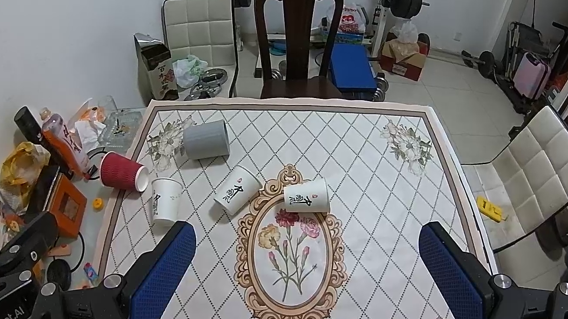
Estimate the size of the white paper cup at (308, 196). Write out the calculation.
Physical size ~ 8.7 cm
Edges: (284, 199), (328, 194)
Apparent size = sqrt((328 - 284)**2 + (199 - 194)**2) = 44 px
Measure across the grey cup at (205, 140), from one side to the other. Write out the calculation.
Physical size ~ 8.0 cm
Edges: (202, 123), (208, 157)
Apparent size = sqrt((208 - 202)**2 + (157 - 123)**2) = 35 px
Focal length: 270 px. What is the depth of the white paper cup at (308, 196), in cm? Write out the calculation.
Depth = focal length * physical size / apparent size = 270 * 8.7 / 44 = 53.4 cm
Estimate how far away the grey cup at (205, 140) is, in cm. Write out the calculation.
Depth = focal length * physical size / apparent size = 270 * 8.0 / 35 = 61.7 cm
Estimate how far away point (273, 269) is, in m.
0.478
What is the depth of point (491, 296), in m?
0.061
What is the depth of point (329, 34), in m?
1.275
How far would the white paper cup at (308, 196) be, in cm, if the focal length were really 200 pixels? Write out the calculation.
Depth = focal length * physical size / apparent size = 200 * 8.7 / 44 = 39.5 cm
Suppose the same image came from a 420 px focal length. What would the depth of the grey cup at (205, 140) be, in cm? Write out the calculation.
Depth = focal length * physical size / apparent size = 420 * 8.0 / 35 = 96.0 cm
